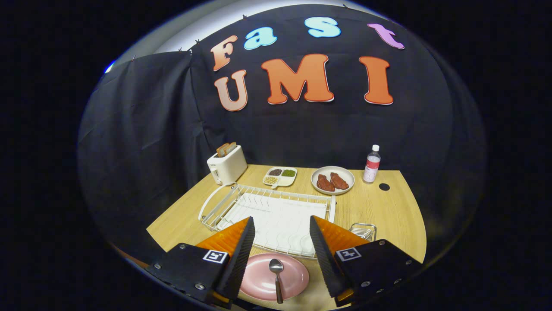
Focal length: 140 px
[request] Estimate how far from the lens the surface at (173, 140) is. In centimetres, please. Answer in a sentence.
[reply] The camera is separated from the surface at (173, 140) by 77.9 centimetres.
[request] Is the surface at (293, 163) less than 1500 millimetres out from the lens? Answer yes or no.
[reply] yes
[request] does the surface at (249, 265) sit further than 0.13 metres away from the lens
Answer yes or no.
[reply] yes
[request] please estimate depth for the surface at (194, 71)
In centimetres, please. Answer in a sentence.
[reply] The range from the camera to the surface at (194, 71) is 68.2 centimetres.
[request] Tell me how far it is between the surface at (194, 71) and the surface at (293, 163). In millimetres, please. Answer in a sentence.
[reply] The distance separating the surface at (194, 71) and the surface at (293, 163) is roughly 1058 millimetres.
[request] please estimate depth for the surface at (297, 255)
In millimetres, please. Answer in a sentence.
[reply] In camera coordinates, the surface at (297, 255) has a depth of 292 millimetres.
